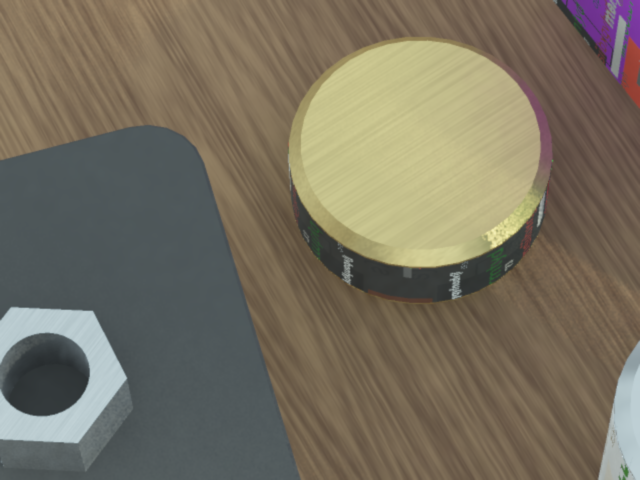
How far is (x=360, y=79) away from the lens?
833mm

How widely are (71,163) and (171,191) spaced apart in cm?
3.0

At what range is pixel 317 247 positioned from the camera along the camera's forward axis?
830 millimetres

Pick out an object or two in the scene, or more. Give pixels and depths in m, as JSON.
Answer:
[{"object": "nut", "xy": [78, 423], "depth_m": 0.677}]

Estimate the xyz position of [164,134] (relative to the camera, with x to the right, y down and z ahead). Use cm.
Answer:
(-4.5, -3.0, 74.0)

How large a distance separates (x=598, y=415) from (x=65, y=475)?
0.200m

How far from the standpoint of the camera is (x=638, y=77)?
85.3 cm

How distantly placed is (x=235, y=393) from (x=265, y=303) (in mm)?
136

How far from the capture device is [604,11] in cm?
85.0

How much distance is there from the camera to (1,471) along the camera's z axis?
69.3 cm

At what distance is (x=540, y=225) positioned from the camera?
83.8 centimetres

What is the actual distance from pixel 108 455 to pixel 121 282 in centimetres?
5.2

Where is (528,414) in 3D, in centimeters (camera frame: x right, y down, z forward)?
(6.6, 5.6, 81.6)

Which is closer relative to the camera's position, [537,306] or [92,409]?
[92,409]

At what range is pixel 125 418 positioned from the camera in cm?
69.9

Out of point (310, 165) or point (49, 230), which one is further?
point (310, 165)

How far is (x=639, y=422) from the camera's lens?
69.5 centimetres

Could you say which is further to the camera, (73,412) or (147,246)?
(147,246)
